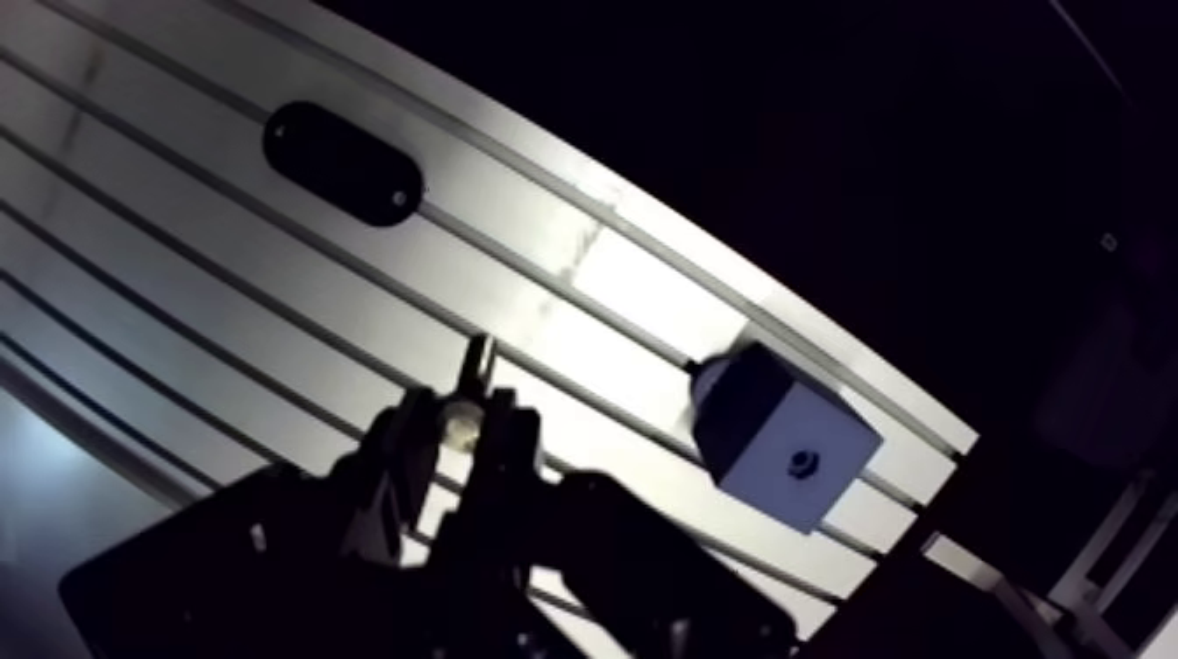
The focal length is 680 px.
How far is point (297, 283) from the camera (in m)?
0.38
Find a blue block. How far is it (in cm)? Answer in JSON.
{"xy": [784, 439], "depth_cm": 35.5}
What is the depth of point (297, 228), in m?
0.38
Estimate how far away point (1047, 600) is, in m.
1.83
